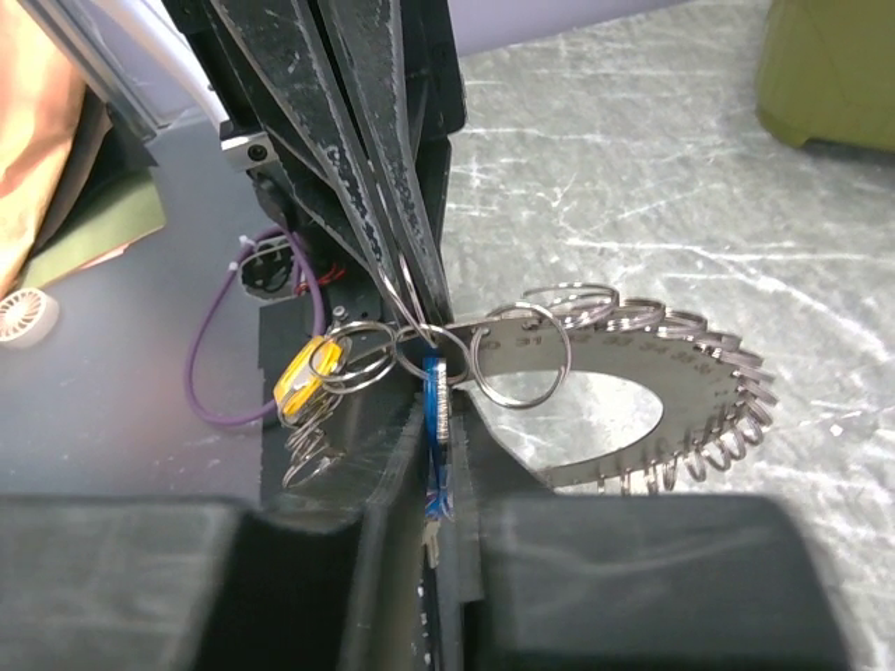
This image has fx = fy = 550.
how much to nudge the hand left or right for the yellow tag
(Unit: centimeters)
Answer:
3.5 to the left
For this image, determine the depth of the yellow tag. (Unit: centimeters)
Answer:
14.0
